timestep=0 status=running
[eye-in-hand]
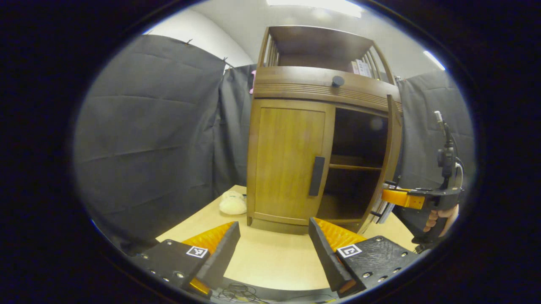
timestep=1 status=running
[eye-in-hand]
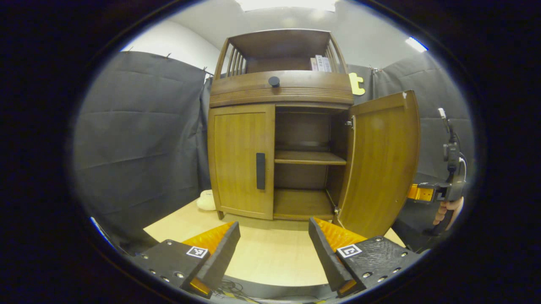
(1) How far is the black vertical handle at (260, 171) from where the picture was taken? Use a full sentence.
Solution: Seen from the camera, the black vertical handle at (260, 171) lies at a depth of 52.2 cm.
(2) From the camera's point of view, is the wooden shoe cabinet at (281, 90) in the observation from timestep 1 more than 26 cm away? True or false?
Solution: true
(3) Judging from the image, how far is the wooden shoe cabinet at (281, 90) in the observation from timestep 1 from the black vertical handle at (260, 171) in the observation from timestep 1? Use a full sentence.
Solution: The wooden shoe cabinet at (281, 90) in the observation from timestep 1 and the black vertical handle at (260, 171) in the observation from timestep 1 sit about 37.8 cm from each other.
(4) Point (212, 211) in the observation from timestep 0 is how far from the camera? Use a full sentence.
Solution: From the look of it, point (212, 211) in the observation from timestep 0 is 72.4 cm from the camera.
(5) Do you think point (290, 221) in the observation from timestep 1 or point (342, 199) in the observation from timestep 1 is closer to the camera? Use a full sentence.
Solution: Out of point (290, 221) in the observation from timestep 1 and point (342, 199) in the observation from timestep 1, closest to the camera is point (342, 199) in the observation from timestep 1.
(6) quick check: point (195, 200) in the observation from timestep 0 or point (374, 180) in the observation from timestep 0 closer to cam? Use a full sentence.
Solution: Comparing point (195, 200) in the observation from timestep 0 and point (374, 180) in the observation from timestep 0, the smaller distance from the camera belongs to point (374, 180) in the observation from timestep 0.
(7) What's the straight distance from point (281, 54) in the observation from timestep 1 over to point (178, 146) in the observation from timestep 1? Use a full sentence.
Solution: Taking depth into account, point (281, 54) in the observation from timestep 1 and point (178, 146) in the observation from timestep 1 are 138.1 cm apart.
